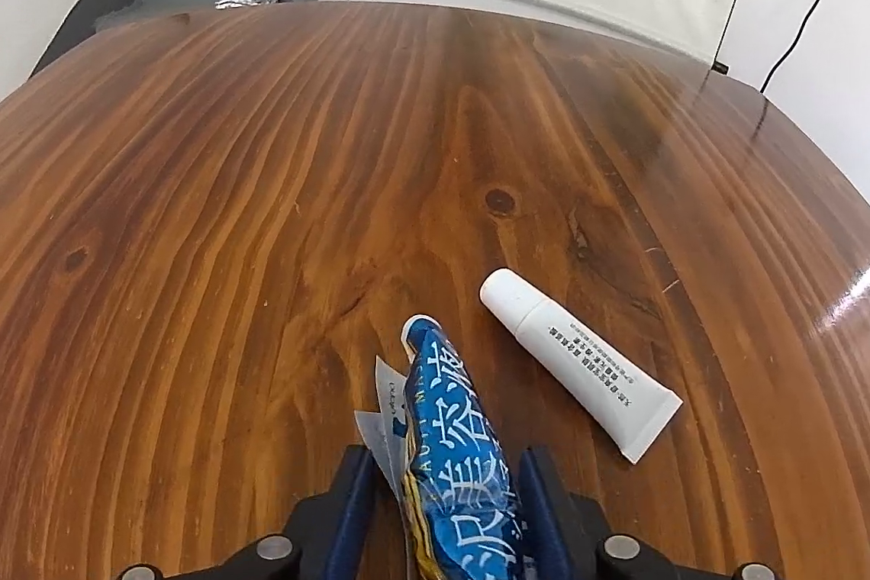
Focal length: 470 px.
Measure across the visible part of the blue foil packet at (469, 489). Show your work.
Actual size ≈ 2.4 cm
Edges: (404, 503), (510, 482)
Size in pixels = √((510 − 404)² + (503 − 482)²) = 108 px
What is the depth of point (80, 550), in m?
0.10
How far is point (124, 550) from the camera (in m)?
0.10
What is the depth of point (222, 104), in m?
0.26
